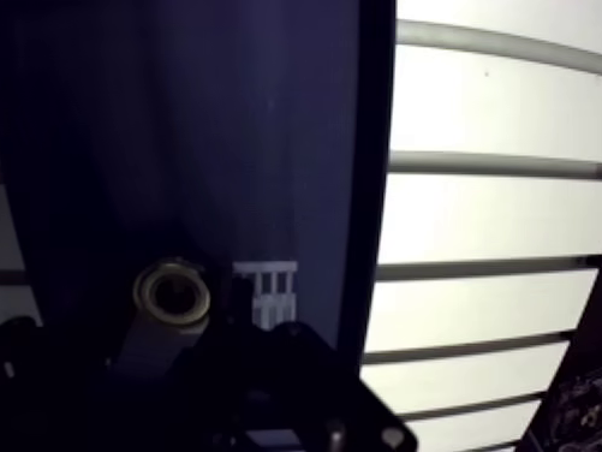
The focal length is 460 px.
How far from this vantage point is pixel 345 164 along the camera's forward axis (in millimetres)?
166

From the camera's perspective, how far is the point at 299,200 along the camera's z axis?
0.559 feet

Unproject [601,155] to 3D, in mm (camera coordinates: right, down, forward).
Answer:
(143, -34, 182)

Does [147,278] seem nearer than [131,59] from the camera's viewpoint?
No

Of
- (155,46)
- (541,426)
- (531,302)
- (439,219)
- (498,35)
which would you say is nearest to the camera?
(155,46)

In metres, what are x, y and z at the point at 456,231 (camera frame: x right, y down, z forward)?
(0.067, 0.002, 0.191)

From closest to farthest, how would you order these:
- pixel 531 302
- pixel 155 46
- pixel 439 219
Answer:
1. pixel 155 46
2. pixel 439 219
3. pixel 531 302

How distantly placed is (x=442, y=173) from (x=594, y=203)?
0.089 meters

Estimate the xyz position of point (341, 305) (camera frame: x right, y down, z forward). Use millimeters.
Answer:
(17, 34, 192)

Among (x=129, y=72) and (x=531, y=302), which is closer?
(x=129, y=72)

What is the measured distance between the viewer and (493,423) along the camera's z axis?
0.853ft

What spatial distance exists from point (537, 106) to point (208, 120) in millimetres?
133

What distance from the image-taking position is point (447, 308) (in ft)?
0.689

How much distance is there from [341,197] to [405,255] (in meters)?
0.043

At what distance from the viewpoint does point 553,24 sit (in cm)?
15.4

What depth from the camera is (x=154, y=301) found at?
174 mm

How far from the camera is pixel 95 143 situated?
152mm

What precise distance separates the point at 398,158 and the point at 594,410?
6.716 ft

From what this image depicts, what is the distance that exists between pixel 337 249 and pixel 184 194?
0.205 ft

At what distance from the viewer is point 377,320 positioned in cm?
20.8

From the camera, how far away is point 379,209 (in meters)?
0.149

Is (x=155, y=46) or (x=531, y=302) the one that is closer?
(x=155, y=46)

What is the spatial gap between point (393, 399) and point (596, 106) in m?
0.180
